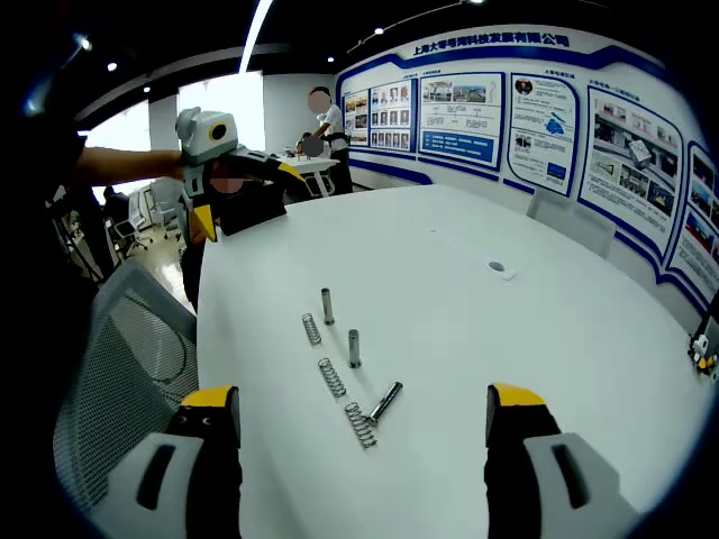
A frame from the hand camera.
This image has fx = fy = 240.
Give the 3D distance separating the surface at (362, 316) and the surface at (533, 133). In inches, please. Just about 88.4 inches.
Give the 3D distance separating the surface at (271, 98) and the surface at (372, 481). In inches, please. Just about 201.0 inches.
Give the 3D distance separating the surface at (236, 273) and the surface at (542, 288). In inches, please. Just about 26.4 inches.
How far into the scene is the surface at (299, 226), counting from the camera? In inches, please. Roughly 26.3 inches.
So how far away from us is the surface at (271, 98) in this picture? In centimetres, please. 329.6 centimetres or so.
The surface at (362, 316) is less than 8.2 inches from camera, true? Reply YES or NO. NO
